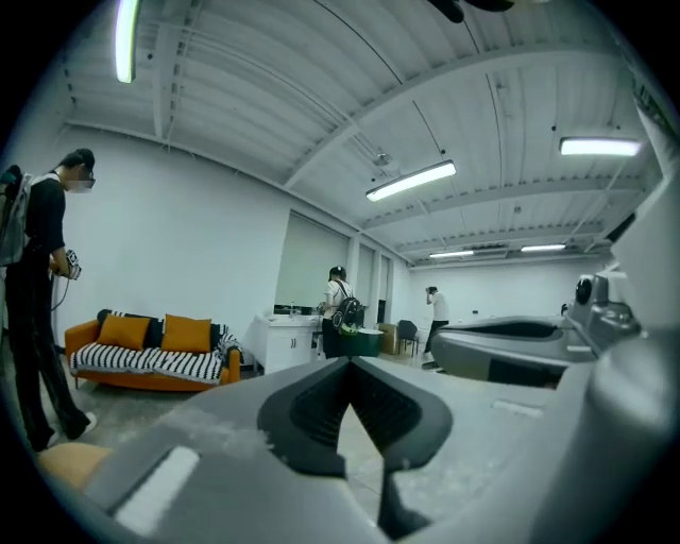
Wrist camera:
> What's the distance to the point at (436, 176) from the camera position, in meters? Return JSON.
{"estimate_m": 1.449}
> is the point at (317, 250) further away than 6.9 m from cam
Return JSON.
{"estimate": false}
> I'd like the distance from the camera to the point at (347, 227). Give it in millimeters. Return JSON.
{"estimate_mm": 3246}
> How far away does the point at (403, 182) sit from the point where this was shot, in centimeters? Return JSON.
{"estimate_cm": 163.2}
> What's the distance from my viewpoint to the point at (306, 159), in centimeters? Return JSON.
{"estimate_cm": 167.8}
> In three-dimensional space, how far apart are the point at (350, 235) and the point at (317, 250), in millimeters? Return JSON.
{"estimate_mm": 884}
